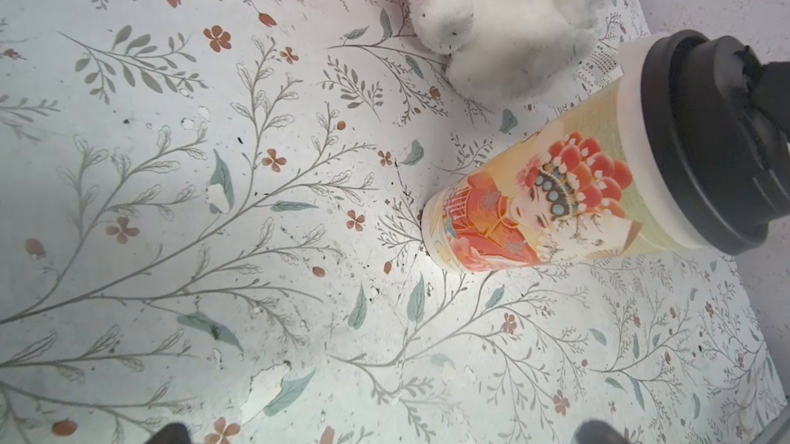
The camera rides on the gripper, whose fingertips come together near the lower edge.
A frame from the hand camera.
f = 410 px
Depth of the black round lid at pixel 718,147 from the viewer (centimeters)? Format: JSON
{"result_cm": 14.4}
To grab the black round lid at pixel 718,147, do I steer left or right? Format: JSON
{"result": "right"}
